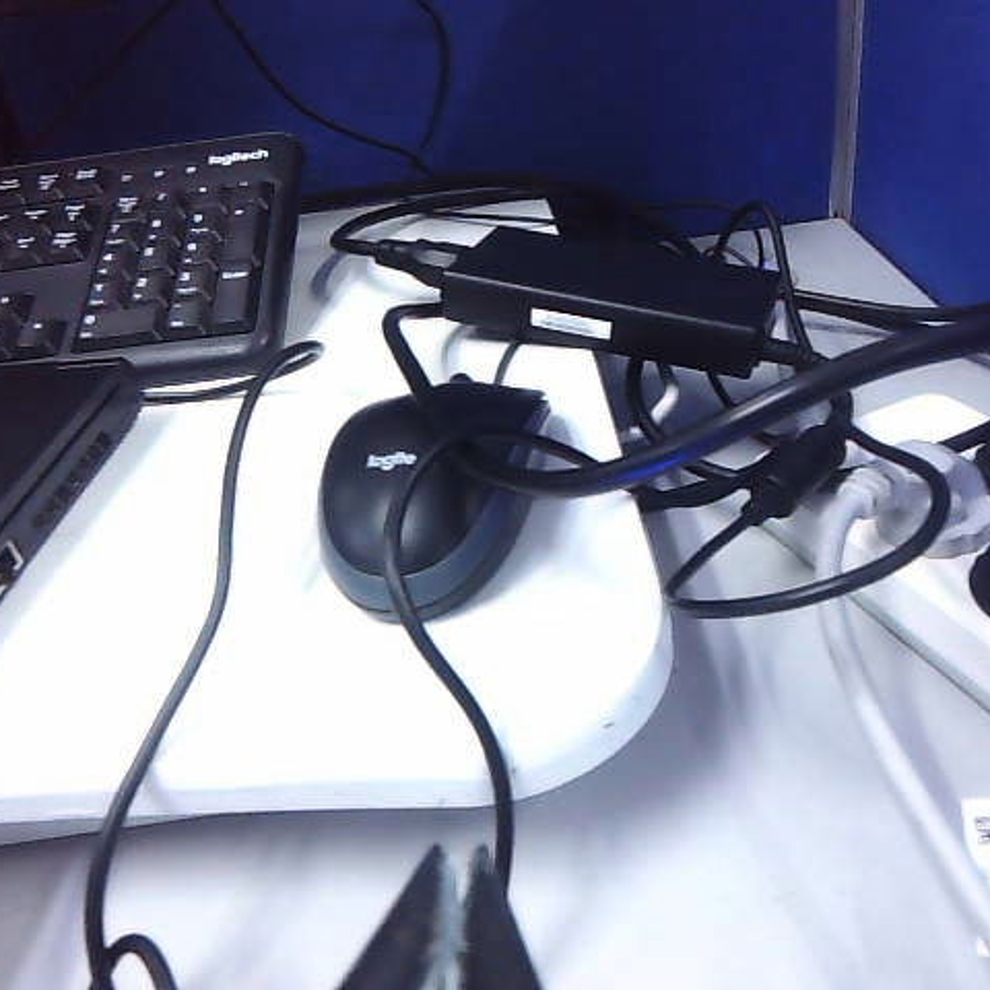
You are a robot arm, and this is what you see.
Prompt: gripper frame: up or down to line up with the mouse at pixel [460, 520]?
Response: Down.

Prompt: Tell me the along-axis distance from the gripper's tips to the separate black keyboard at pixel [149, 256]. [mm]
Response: 346 mm.

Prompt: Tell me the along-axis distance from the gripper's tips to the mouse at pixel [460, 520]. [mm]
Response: 144 mm.

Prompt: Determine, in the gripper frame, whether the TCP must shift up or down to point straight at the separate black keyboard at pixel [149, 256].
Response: Down.

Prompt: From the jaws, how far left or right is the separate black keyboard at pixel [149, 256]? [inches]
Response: 6.8 in to the left.

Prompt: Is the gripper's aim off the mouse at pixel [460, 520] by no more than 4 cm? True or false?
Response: False.

